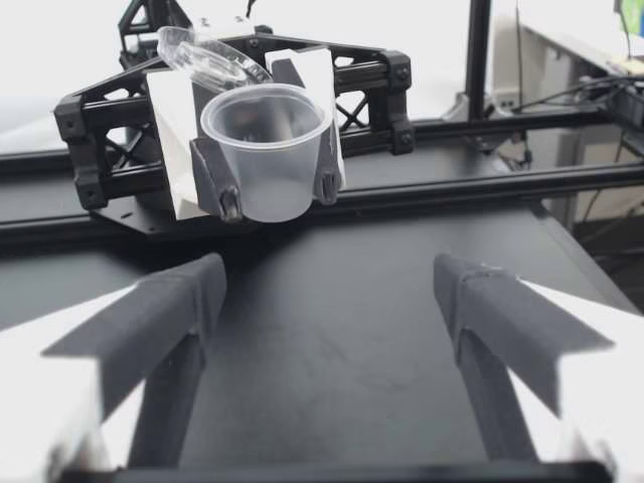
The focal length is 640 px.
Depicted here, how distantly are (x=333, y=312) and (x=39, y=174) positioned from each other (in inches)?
15.72

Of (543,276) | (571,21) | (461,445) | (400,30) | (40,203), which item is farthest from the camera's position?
(571,21)

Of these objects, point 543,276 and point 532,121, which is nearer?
point 543,276

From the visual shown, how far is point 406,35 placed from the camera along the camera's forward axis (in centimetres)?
77.2

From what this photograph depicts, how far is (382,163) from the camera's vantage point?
2.189ft

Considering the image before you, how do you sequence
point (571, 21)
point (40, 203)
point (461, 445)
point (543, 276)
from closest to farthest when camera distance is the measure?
1. point (461, 445)
2. point (543, 276)
3. point (40, 203)
4. point (571, 21)

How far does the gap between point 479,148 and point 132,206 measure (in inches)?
14.43

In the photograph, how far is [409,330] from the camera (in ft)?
1.445

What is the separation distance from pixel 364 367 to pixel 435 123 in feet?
1.303

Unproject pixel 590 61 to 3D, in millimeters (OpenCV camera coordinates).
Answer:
(399, -284, 1031)

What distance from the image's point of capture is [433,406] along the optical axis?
0.383 m

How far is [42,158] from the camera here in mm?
683

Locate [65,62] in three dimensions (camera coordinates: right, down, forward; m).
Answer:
(-0.328, -0.208, 0.761)

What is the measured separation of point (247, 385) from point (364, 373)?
0.244 ft

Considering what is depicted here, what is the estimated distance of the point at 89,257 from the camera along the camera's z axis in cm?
53.2

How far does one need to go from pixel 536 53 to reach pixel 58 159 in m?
0.910

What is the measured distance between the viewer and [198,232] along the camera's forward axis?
21.50 inches

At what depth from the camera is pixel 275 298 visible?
47.7 centimetres

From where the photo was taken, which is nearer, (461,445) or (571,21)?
(461,445)

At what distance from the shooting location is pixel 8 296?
488mm

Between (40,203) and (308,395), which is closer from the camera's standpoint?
(308,395)

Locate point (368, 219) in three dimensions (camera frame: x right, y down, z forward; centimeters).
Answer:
(2.4, -1.6, 56.7)

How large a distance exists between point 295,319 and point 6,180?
1.310 ft
